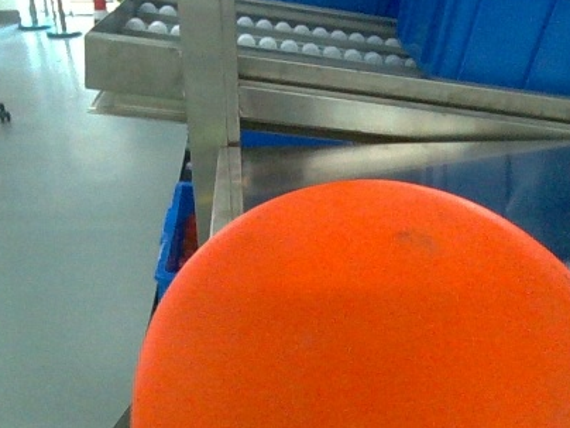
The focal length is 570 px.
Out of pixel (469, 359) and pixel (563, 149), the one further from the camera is pixel (563, 149).
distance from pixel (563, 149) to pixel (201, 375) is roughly 0.771 m
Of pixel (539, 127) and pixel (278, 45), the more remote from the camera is pixel (278, 45).
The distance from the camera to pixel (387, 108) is 0.731 m.
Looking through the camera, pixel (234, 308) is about 0.069 m away.
